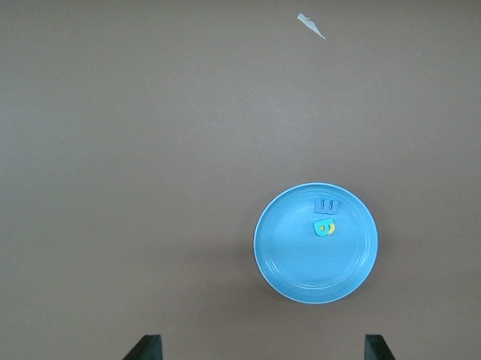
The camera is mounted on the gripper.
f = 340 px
The blue plate at (x=315, y=237) — depth, in cm? Round it. Write numbers in words.
Fifty-six centimetres.
For a two-finger grasp, how wide is the blue plate at (x=315, y=237), in cm? Round it. Write numbers in words.
Twenty centimetres.
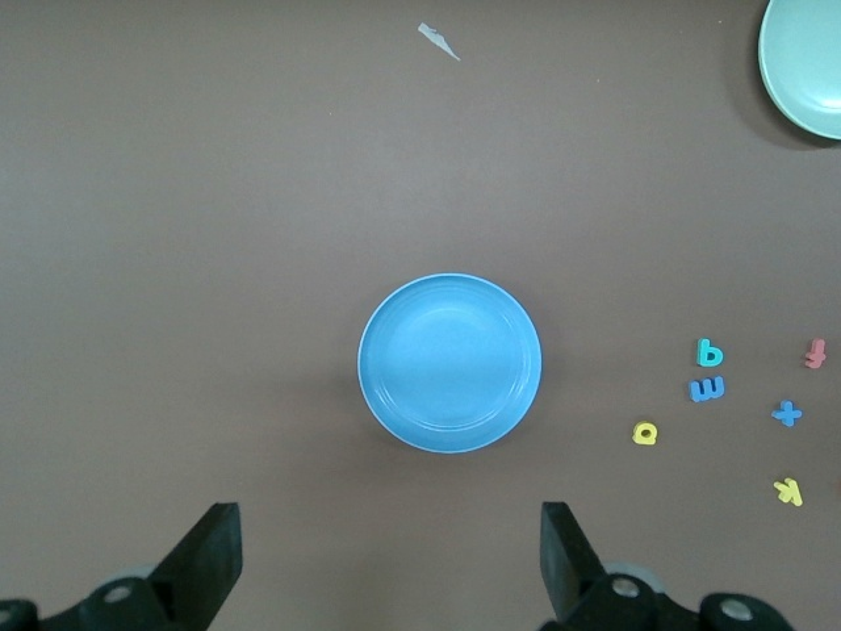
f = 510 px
The blue plate at (x=451, y=345) — depth, in cm? Round it. Write numbers in words.
Fifty-six centimetres.
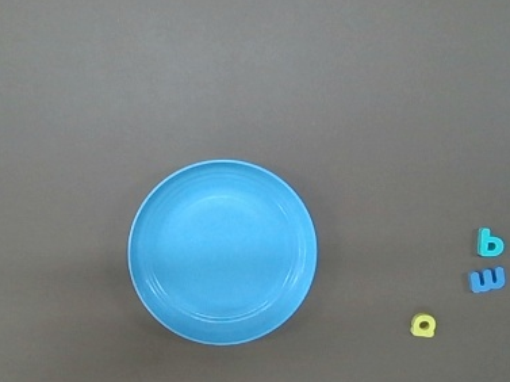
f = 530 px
The blue plate at (x=222, y=244) — depth, in cm? Round it. Write numbers in words.
Fifty-seven centimetres.
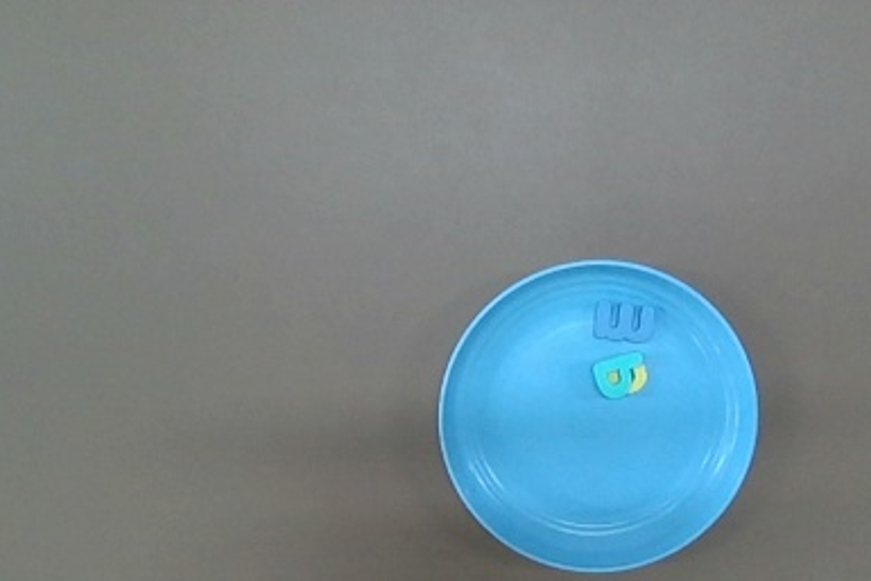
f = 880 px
The blue plate at (x=598, y=394) — depth, in cm? Round it. Write numbers in words.
Fifty-six centimetres.
